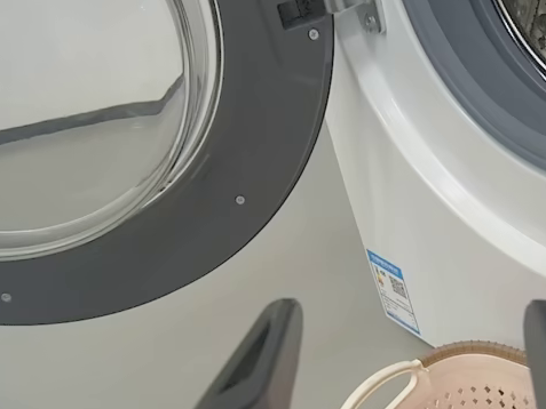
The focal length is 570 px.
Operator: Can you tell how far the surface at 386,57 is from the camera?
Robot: 17.4 inches
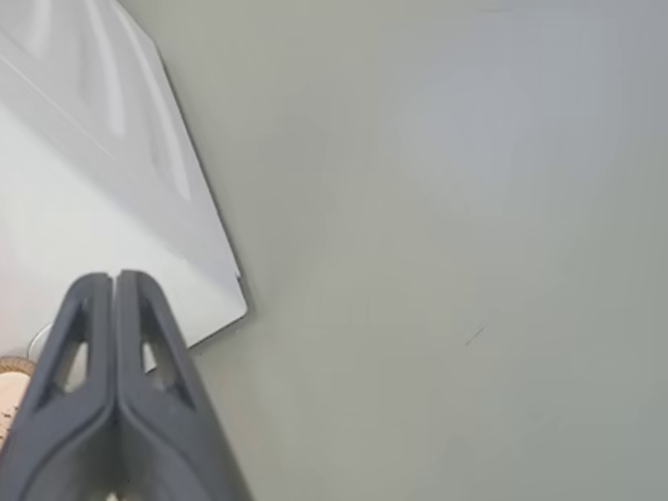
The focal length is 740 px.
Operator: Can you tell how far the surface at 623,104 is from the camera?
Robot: 20.6 inches
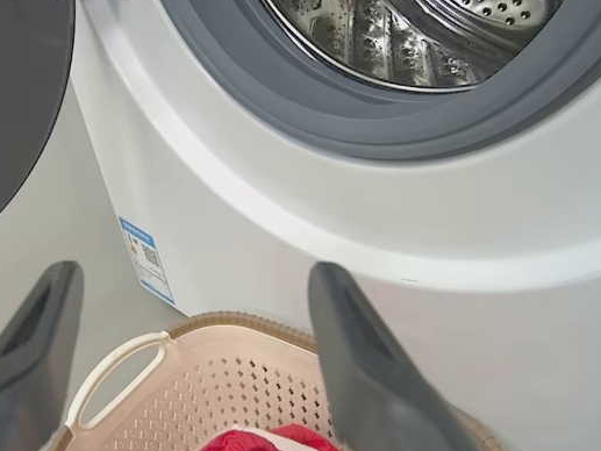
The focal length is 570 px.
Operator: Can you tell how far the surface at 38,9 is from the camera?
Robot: 14.5 inches
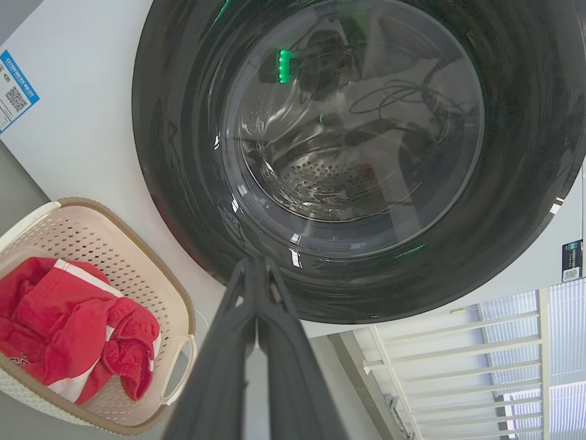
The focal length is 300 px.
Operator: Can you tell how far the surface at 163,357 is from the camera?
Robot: 16.5 inches
